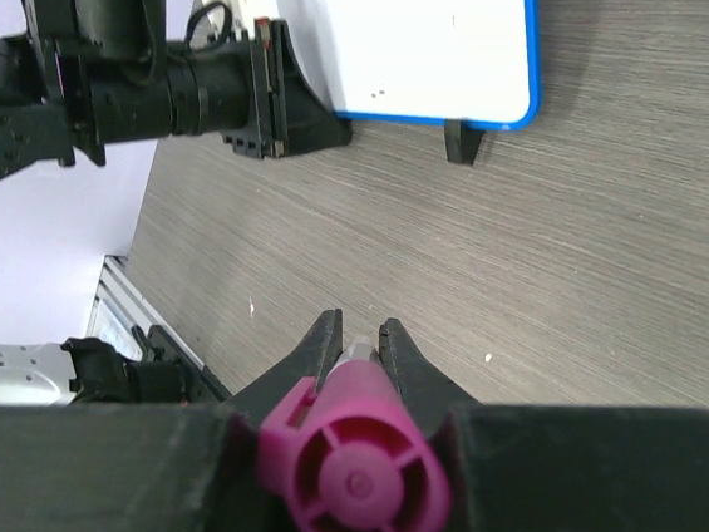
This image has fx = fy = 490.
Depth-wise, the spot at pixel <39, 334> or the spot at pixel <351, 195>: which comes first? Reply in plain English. Out of the spot at pixel <39, 334> and the spot at pixel <351, 195>, closest to the camera is the spot at pixel <351, 195>.
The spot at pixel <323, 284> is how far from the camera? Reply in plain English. The range from the camera to the spot at pixel <323, 284> is 45.7 cm.
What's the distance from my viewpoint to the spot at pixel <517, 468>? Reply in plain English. The scene depth at the spot at pixel <517, 468> is 3.2 cm.
